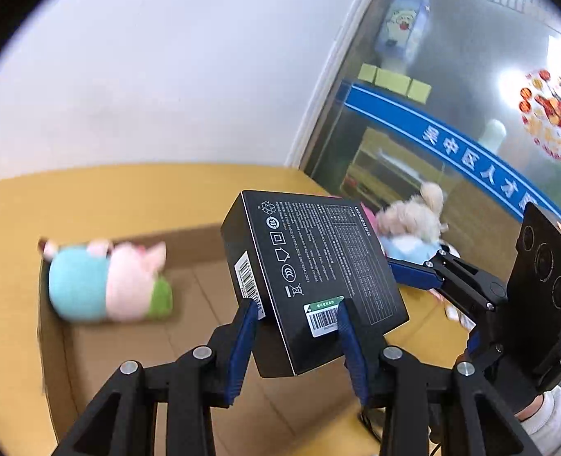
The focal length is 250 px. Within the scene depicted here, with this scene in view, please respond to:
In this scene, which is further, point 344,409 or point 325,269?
point 344,409

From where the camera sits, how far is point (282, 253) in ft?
0.397

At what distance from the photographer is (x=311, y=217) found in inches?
5.70

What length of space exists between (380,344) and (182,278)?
0.381 meters

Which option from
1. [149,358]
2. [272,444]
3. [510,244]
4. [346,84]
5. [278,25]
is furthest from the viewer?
[346,84]

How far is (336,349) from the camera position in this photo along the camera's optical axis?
110 mm

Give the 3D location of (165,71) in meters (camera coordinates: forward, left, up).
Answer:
(0.556, 0.329, 0.441)

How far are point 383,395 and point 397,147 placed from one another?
0.892 m

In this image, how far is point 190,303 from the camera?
1.203ft

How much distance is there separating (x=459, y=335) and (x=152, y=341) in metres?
0.701

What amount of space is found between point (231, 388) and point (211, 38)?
79.9cm

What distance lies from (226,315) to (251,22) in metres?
0.790

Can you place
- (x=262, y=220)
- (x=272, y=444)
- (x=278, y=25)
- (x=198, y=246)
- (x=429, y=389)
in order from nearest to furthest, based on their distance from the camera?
(x=429, y=389) < (x=262, y=220) < (x=272, y=444) < (x=198, y=246) < (x=278, y=25)

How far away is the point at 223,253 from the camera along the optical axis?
454 mm

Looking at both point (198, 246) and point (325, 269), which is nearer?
point (325, 269)

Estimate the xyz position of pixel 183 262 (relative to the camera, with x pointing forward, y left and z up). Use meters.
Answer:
(0.412, 0.168, -0.058)

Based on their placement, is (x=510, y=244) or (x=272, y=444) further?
(x=510, y=244)

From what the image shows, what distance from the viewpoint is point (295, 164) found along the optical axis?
106.6cm

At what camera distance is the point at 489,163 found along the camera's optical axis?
0.540 meters

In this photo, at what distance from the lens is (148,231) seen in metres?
0.467

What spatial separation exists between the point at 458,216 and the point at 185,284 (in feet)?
2.520

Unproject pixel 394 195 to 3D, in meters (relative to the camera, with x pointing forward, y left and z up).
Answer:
(0.832, -0.404, 0.119)

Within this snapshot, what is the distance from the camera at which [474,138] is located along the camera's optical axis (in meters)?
0.570
